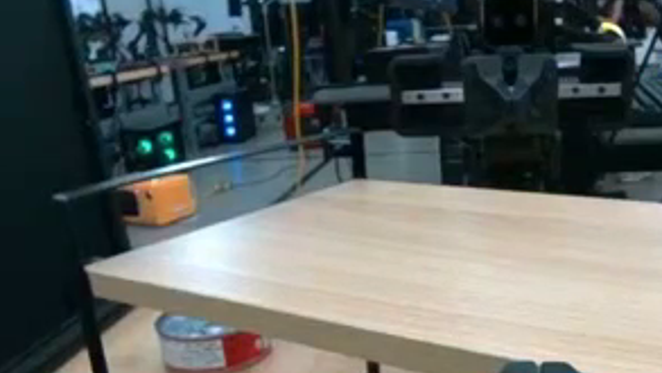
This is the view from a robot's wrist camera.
Depth estimate for the spot at column 405, row 310, please.

about 253 millimetres

Need depth of the spot at column 362, row 236 from the camera.

about 344 millimetres

Depth comparison between the spot at column 272, row 281 and the spot at column 425, row 77: which is farther?

the spot at column 425, row 77

Does the spot at column 184, row 68 appear deeper in the image than the spot at column 464, row 285?

yes

How far off is the spot at column 434, row 297 from whoever took this picture?

about 261 millimetres

Please estimate how far the spot at column 272, row 281 lies from the spot at column 464, row 285.

about 78 millimetres

Give the 3D distance separating the spot at column 434, row 297 and the spot at column 405, row 310.

about 15 millimetres

